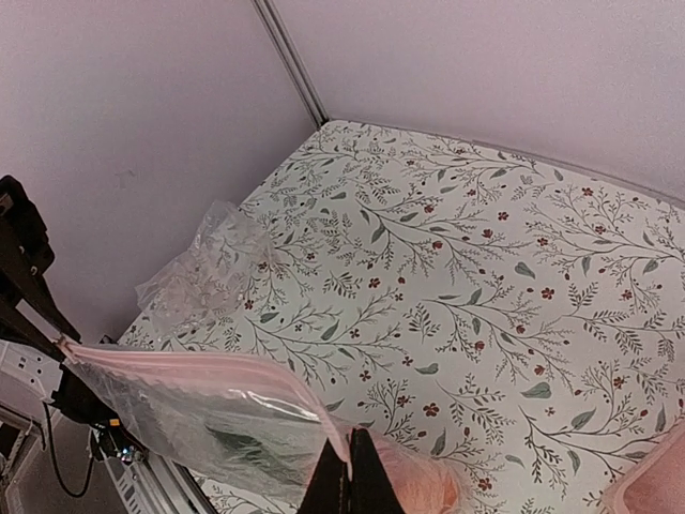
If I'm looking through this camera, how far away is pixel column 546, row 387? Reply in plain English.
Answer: I'd say 0.338 metres.
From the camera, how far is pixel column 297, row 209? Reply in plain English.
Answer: 0.675 metres.
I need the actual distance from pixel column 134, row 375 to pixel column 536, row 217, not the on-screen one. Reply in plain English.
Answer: Roughly 0.512 metres in a straight line.
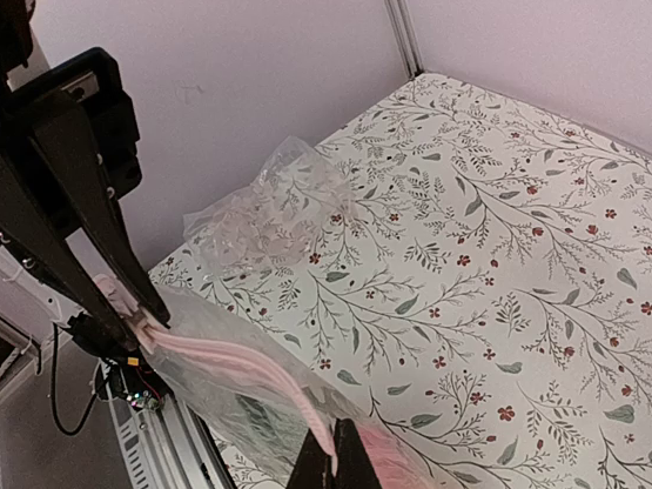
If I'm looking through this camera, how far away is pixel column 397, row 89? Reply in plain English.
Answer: I'd say 0.858 metres.
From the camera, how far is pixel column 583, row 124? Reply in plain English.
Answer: 0.545 metres.
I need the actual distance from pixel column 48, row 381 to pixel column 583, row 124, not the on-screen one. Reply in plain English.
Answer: Roughly 1.053 metres in a straight line.
